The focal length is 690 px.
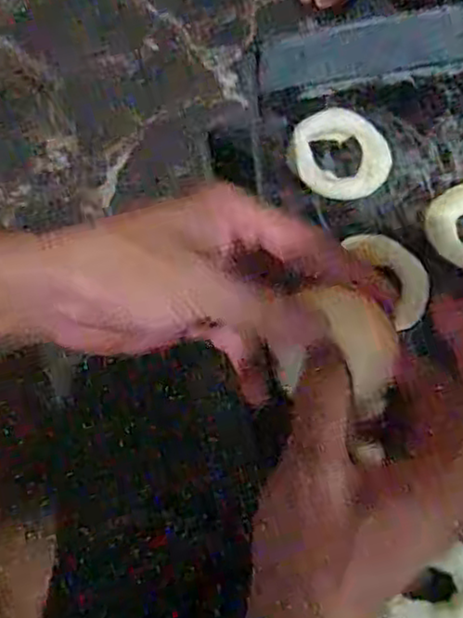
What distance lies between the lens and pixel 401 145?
60.7cm

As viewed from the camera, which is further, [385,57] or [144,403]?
[385,57]

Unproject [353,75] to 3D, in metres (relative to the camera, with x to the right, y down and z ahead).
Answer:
(0.110, -0.211, 0.624)

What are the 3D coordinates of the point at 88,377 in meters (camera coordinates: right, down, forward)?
(-0.067, 0.032, 0.323)

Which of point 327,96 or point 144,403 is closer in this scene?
point 144,403

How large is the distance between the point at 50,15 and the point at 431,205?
0.338 m

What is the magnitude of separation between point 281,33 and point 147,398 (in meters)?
0.398

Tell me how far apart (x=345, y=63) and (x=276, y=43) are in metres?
0.065

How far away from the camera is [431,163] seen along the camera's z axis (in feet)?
1.997

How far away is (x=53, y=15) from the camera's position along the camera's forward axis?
0.489 m

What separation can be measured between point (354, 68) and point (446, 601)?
43.8 centimetres

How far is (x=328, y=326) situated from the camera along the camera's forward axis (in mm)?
313

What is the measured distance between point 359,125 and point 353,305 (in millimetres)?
335

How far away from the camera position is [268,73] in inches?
24.26

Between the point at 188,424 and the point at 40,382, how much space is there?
0.240ft

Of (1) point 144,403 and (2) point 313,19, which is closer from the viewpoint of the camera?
(1) point 144,403

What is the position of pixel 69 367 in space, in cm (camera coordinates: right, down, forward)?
(-7.5, 2.7, 31.9)

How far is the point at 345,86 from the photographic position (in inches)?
24.93

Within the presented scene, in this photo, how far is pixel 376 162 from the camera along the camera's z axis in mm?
602

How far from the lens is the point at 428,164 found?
60.8cm

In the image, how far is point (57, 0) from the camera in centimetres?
48.4
